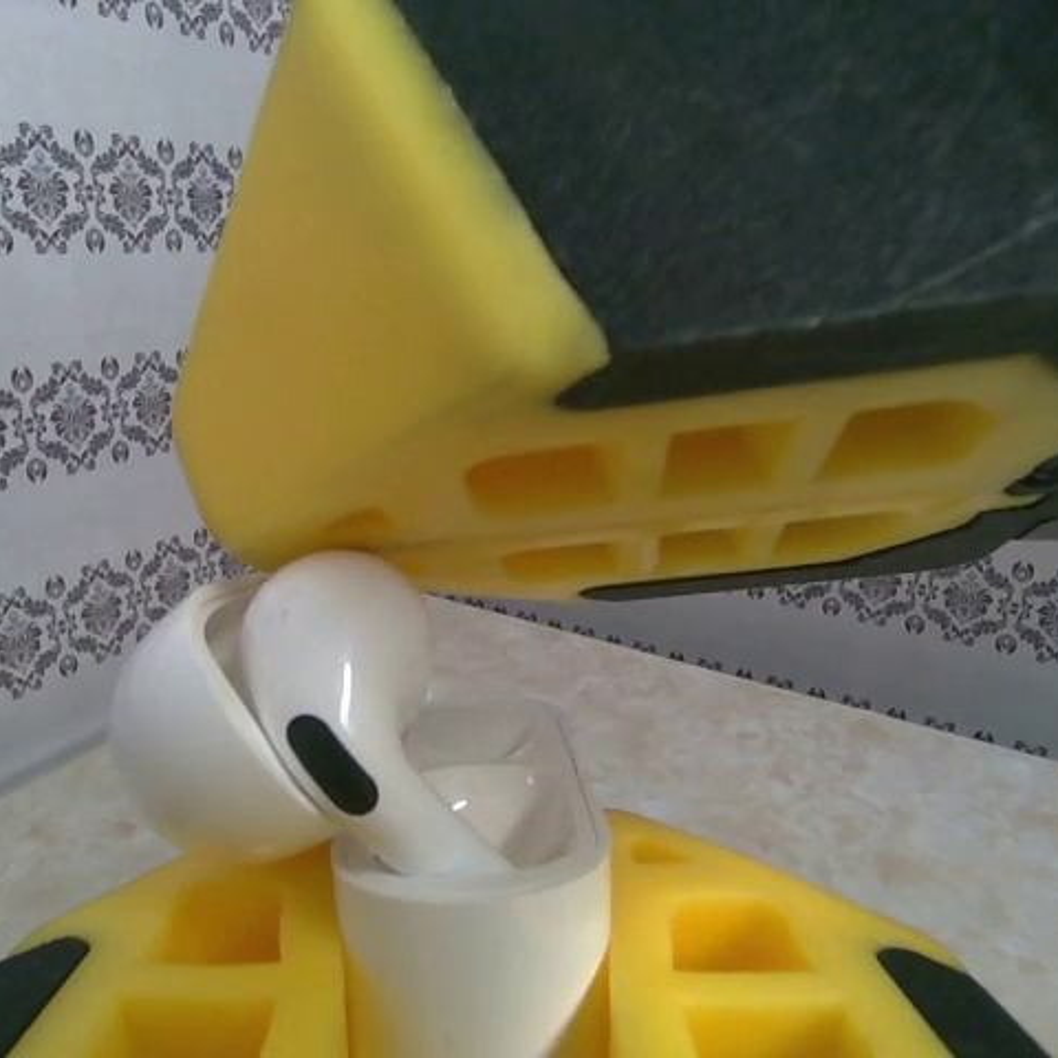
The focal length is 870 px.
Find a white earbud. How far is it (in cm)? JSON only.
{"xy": [336, 638], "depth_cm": 6.3}
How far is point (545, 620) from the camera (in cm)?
80.5
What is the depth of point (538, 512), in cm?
6.2
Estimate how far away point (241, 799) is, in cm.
6.4
